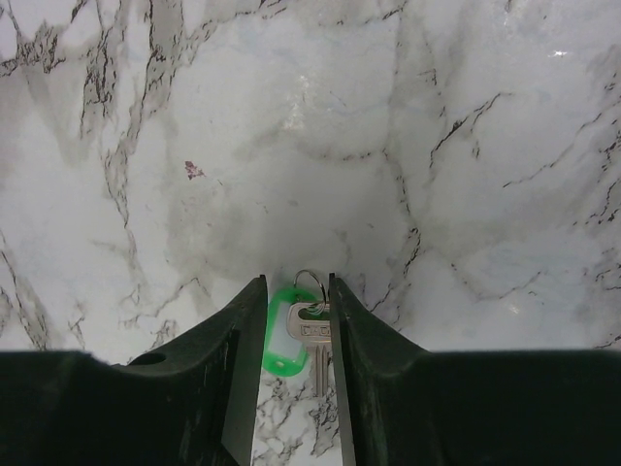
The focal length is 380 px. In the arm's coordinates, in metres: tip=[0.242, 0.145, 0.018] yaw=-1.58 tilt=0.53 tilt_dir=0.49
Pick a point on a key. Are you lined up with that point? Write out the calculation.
Key: pixel (309, 329)
Spot straight below the gripper: (302, 277)
Gap right in the image ~ 0.003 m
Gap up in the image ~ -0.022 m
Image right, in the arm's axes = (cos(yaw), sin(yaw)) = (cos(-1.58), sin(-1.58)) = (-0.009, -1.000)
Image up, in the arm's axes = (-sin(yaw), cos(yaw)) = (1.000, -0.009)
Move = gap right * image right + gap up * image up = 0.003 * (-0.009, -1.000) + (-0.022) * (1.000, -0.009) = (-0.022, -0.003) m
Goal = tip + move = (0.242, 0.145) + (-0.022, -0.003) = (0.220, 0.142) m
Distance to move = sqrt((-0.022)**2 + (-0.003)**2) = 0.022 m
Lined up (within 0.02 m)? 0.022 >= 0.02, so no
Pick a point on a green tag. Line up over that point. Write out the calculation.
Green tag: pixel (283, 351)
Spot straight below the gripper: (302, 277)
Gap right in the image ~ -0.010 m
Gap up in the image ~ -0.039 m
Image right, in the arm's axes = (cos(yaw), sin(yaw)) = (cos(-1.58), sin(-1.58)) = (-0.009, -1.000)
Image up, in the arm's axes = (-sin(yaw), cos(yaw)) = (1.000, -0.009)
Move = gap right * image right + gap up * image up = -0.010 * (-0.009, -1.000) + (-0.039) * (1.000, -0.009) = (-0.039, 0.010) m
Goal = tip + move = (0.242, 0.145) + (-0.039, 0.010) = (0.203, 0.155) m
Distance to move = sqrt((-0.039)**2 + 0.010**2) = 0.040 m
Lined up before the move (within 0.02 m)? 0.040 >= 0.02, so no
